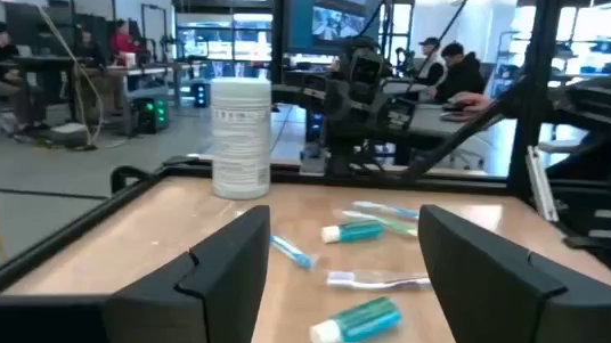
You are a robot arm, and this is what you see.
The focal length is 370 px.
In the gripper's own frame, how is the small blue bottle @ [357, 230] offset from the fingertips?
59 mm right, 232 mm down, 367 mm forward
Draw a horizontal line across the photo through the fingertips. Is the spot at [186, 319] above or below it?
Below
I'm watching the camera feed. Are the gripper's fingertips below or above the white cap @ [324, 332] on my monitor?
Above
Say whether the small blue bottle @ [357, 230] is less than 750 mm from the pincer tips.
Yes
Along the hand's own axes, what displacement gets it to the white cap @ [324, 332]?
3 mm right, 207 mm down, 157 mm forward
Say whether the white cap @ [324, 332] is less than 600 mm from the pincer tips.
Yes
